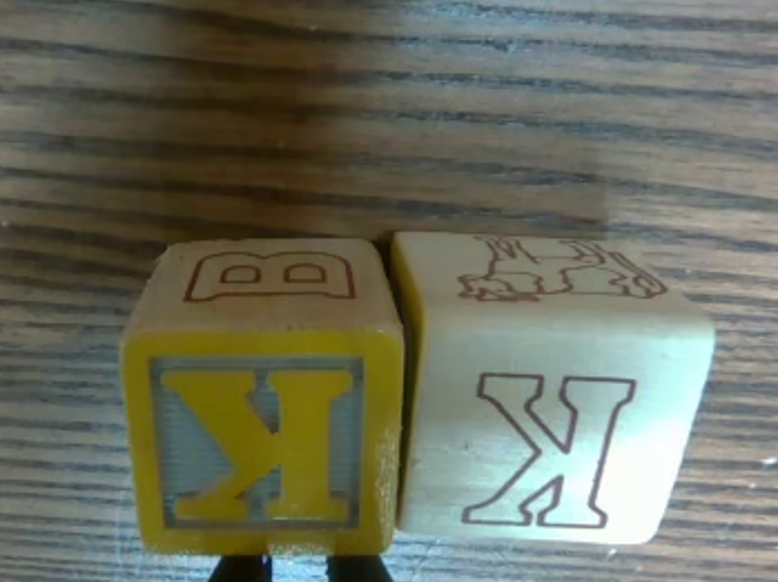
Q1. Need depth of the pale block at (562, 344) from the camera. Report lengths in inches.
A1. 2.9

Q2. What does the pale block at (562, 344) measure across, in inches?
A2. 1.2

